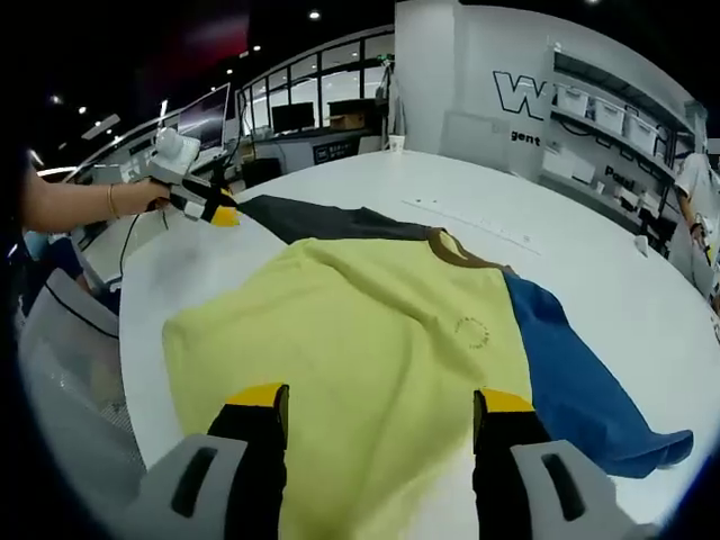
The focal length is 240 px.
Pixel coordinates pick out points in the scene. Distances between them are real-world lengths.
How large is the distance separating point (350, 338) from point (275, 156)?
2.698 meters

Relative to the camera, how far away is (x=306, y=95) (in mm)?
3399

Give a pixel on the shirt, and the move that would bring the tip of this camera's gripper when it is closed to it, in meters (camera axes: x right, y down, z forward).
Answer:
(372, 338), offset (-0.010, -0.001, 0.088)

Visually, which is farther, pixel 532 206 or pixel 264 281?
pixel 532 206

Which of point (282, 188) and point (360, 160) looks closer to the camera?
point (282, 188)

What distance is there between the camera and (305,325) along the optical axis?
0.746ft

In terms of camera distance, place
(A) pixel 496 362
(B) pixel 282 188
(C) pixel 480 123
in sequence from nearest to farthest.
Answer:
(A) pixel 496 362, (B) pixel 282 188, (C) pixel 480 123

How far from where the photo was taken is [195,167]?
1.626ft

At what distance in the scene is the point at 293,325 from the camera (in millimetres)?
228

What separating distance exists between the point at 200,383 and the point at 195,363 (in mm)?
26

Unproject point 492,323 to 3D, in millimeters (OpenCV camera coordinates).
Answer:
(123, 44, 216)

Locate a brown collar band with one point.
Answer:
(456,252)

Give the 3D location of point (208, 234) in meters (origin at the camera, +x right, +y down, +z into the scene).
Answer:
(-0.339, -0.095, 0.404)

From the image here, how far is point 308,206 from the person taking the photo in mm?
461

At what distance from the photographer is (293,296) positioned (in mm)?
258

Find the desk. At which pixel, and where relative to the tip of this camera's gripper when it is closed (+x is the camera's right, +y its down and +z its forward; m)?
(372,190), offset (-0.007, -0.264, 0.401)

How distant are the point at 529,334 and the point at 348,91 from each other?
13.914 ft

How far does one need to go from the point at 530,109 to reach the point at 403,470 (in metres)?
2.796

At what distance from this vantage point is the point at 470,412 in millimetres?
155

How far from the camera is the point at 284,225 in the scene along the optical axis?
15.58 inches
